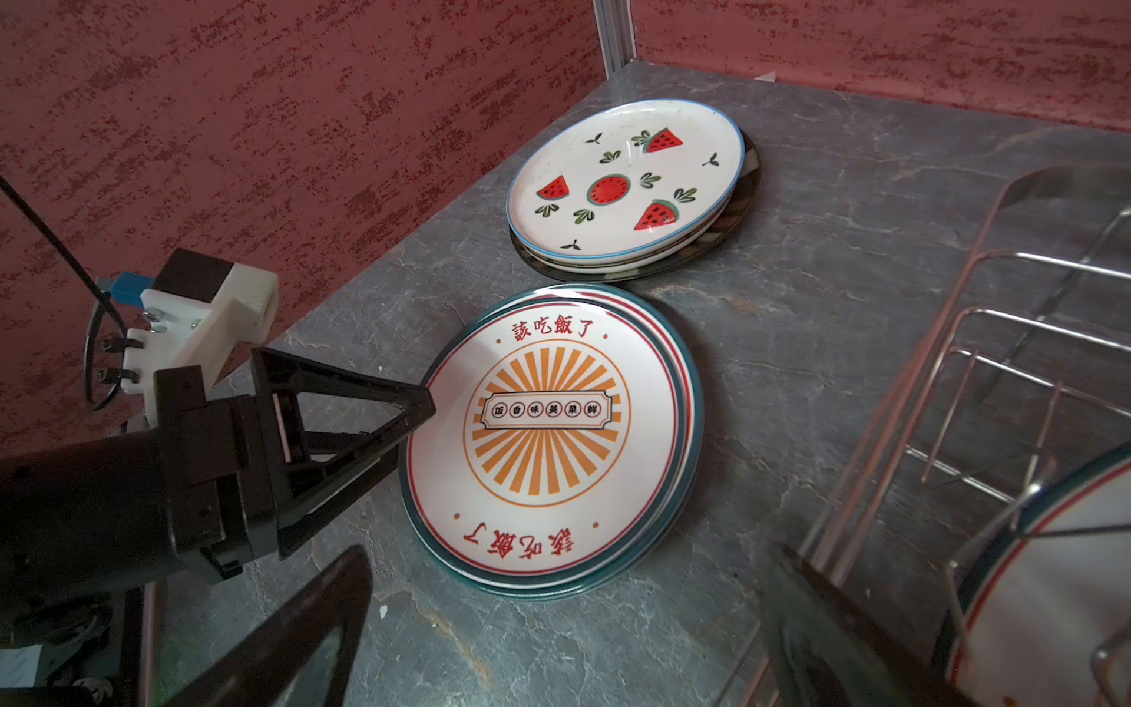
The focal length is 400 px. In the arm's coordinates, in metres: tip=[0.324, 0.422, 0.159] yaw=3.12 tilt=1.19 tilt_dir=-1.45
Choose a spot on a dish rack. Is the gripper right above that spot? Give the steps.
Dish rack: at (1007, 401)
Where the gripper would land: (644, 637)
Error right in the picture ≈ 0.201 m
Error up in the picture ≈ 0.087 m
Picture right, in the arm's axes = (cos(yaw), sin(yaw)) = (cos(3.12), sin(3.12)) = (-1.000, 0.022)
Picture up, in the arm's axes = (-sin(yaw), cos(yaw)) = (-0.022, -1.000)
Move = error right · picture right + error up · picture up = 0.201 · (-1.000, 0.022) + 0.087 · (-0.022, -1.000) = (-0.203, -0.083) m
New position = tip + move = (0.324, 0.422) + (-0.203, -0.083) = (0.121, 0.339) m
Length of the move = √((-0.203)² + (-0.083)²) = 0.219 m
Lined up (within 0.02 m)? 0.219 ≥ 0.02, so no
